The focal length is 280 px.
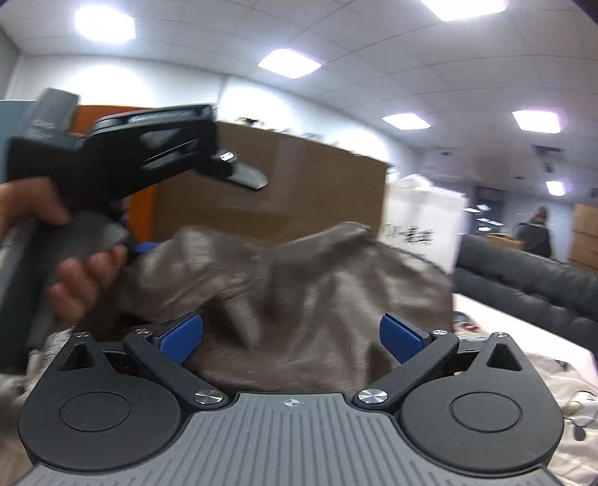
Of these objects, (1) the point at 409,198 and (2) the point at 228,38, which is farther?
(2) the point at 228,38

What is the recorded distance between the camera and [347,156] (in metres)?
0.461

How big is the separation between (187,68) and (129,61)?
863mm

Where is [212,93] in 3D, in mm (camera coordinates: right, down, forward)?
(-1082, -2166, 3369)

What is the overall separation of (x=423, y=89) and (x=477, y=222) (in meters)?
3.157

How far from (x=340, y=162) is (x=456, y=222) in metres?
0.291

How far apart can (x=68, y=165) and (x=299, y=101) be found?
14.629 feet

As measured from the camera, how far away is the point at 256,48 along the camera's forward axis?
265.7cm

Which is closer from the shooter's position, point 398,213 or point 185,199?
point 185,199

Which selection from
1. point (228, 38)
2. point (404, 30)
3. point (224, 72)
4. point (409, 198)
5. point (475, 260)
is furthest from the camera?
point (224, 72)

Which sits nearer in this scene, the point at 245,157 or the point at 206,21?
the point at 245,157

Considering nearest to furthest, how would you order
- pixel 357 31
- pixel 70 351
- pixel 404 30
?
pixel 70 351 → pixel 404 30 → pixel 357 31

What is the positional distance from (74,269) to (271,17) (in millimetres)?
2927

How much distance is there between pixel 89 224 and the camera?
125mm

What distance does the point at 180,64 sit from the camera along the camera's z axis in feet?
10.051

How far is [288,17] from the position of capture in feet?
6.496

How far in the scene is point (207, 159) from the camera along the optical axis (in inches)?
5.05

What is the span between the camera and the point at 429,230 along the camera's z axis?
1.815 ft

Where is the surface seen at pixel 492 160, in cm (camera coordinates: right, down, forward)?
(358.2, -155.7, 381.9)

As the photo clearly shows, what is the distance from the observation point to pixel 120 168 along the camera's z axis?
0.375ft

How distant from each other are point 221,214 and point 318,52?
10.144 ft

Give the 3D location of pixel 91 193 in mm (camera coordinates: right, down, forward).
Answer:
(-104, -29, 118)

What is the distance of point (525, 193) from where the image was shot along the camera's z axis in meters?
3.749
